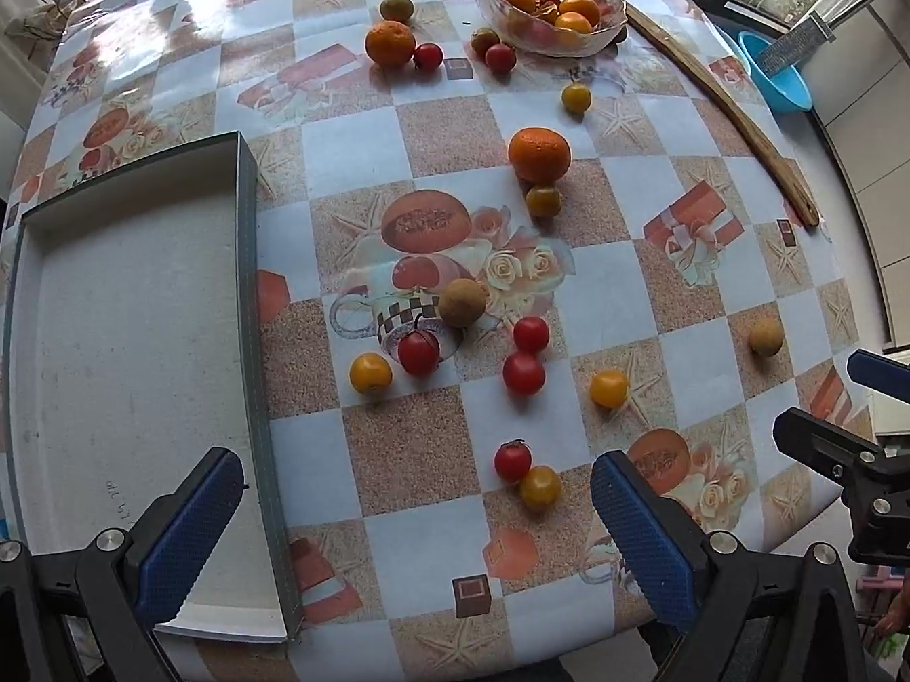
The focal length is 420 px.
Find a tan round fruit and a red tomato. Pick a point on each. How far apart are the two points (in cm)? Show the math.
Tan round fruit: at (461, 306), depth ≈ 21.4 cm
Red tomato: at (525, 374), depth ≈ 20.9 cm
Gap in the image plane ≈ 4.8 cm
Depth gap = 21.4 − 20.9 = 0.5 cm
Total distance = √(gap in the image plane² + depth gap²) = √(4.8² + 0.5²) = 4.8 cm
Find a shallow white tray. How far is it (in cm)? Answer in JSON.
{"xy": [129, 374], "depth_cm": 21.9}
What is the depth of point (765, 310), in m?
0.234
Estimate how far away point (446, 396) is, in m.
0.225
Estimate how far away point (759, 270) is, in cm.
24.0
